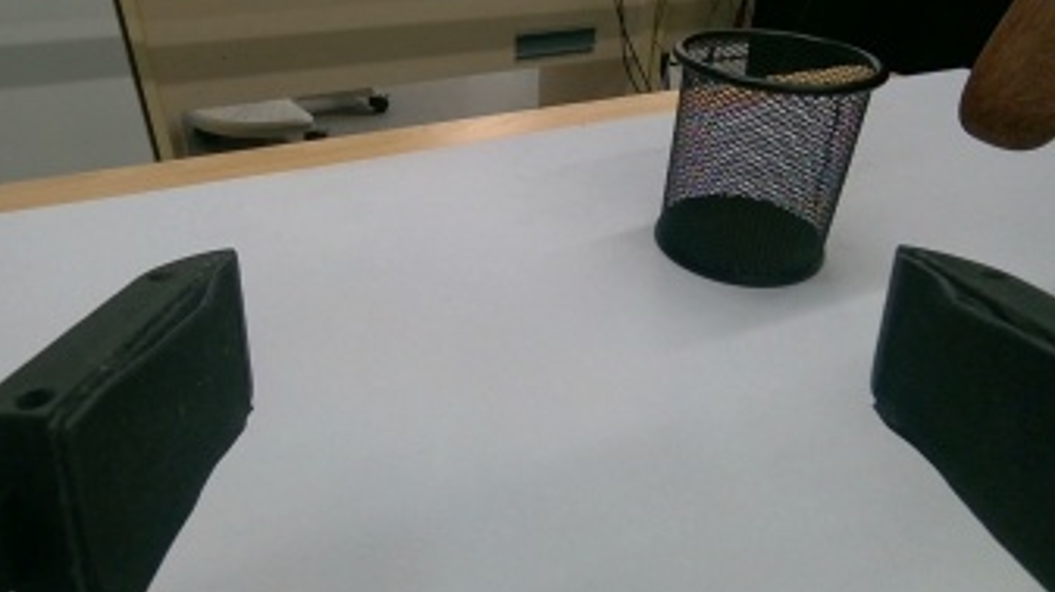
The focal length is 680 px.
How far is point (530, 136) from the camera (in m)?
0.477
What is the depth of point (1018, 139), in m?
0.209
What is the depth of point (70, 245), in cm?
34.6
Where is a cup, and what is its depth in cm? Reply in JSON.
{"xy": [768, 151], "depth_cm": 28.5}
